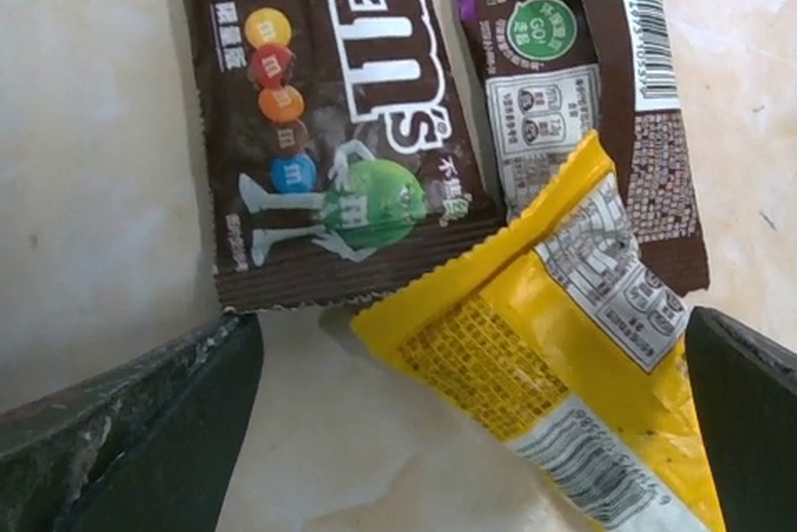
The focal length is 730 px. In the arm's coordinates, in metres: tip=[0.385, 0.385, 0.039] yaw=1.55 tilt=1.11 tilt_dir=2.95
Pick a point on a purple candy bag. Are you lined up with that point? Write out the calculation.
Purple candy bag: at (318, 54)
Going straight down, the gripper lands at: (470, 323)
Offset right in the image ≈ -0.033 m
Offset up in the image ≈ 0.054 m
Image right, in the arm's axes = (cos(yaw), sin(yaw)) = (cos(1.55), sin(1.55)) = (0.021, 1.000)
Image up, in the arm's axes = (-sin(yaw), cos(yaw)) = (-1.000, 0.021)
Move = offset right × image right + offset up × image up = -0.033 × (0.021, 1.000) + 0.054 × (-1.000, 0.021) = (-0.055, -0.032) m
Goal = tip + move = (0.385, 0.385) + (-0.055, -0.032) = (0.330, 0.353) m
Distance to move = √((-0.055)² + (-0.032)²) = 0.064 m
Lined up (within 0.02 m)? 0.064 ≥ 0.02, so no
